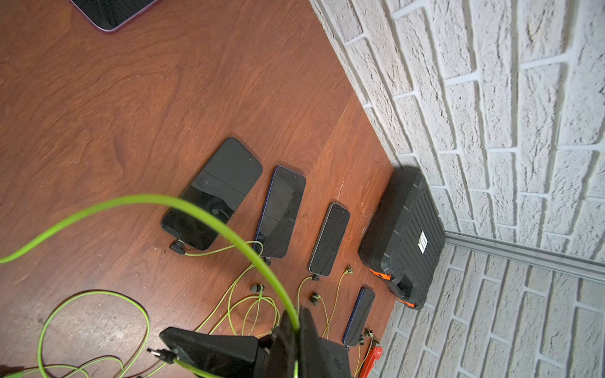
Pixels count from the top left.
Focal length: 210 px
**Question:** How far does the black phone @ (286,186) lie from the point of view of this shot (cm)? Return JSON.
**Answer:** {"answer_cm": 38.2}

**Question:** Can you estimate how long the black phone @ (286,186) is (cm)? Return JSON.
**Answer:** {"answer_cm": 15.1}

